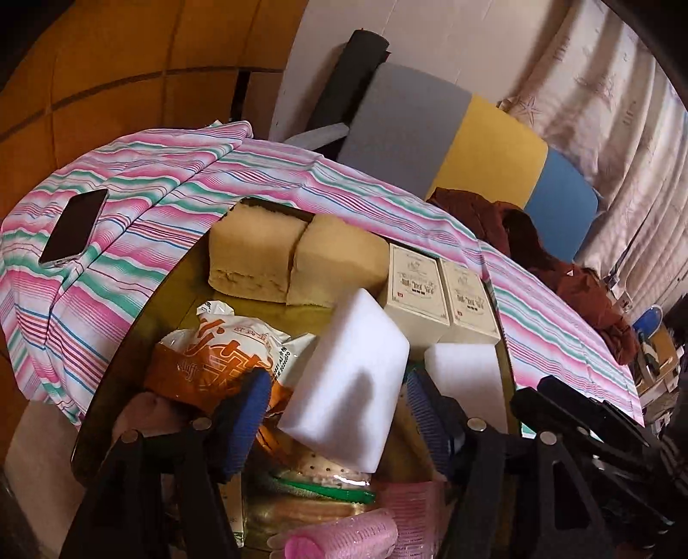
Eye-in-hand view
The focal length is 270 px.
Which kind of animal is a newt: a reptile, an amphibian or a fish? An amphibian
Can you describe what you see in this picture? Your gripper is over a tray of assorted items, including white and tan blocks, small boxes, a snack packet and pink hair rollers, on a bed or table covered with a striped cloth.
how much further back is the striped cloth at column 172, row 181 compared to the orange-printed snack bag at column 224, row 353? Close to 17.2 cm.
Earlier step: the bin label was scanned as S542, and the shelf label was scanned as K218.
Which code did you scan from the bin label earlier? S542
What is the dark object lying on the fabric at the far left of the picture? A smartphone
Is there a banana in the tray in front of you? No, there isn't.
